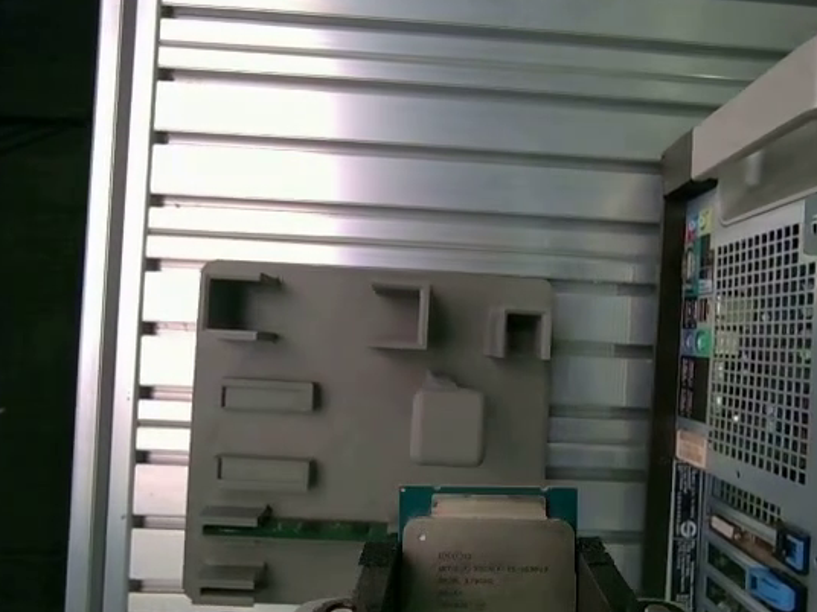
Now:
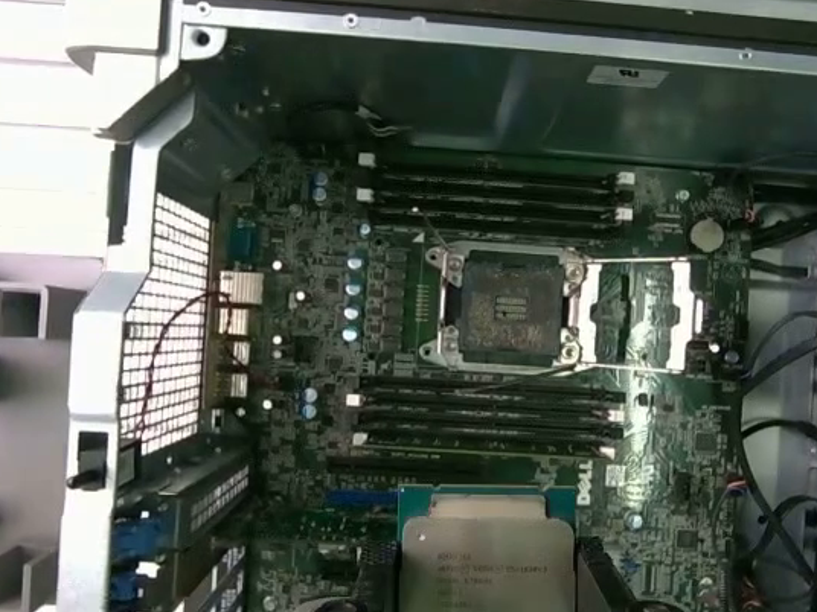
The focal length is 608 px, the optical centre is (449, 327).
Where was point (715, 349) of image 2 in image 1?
out of view
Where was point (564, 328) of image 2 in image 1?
out of view
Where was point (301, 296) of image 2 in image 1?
hidden
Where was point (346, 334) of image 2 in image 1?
hidden
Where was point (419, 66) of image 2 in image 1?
out of view
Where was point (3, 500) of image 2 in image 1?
hidden
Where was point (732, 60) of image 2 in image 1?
out of view
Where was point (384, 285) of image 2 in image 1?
out of view
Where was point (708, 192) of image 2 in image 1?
out of view
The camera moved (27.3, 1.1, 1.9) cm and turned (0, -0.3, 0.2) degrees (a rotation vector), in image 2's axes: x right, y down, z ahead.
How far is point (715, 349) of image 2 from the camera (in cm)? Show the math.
Match in image 1: out of view, so can't triangulate
Depth by eye ~ 34.9 cm
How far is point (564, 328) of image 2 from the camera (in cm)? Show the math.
Match in image 1: out of view, so can't triangulate
Depth by eye ~ 35.5 cm
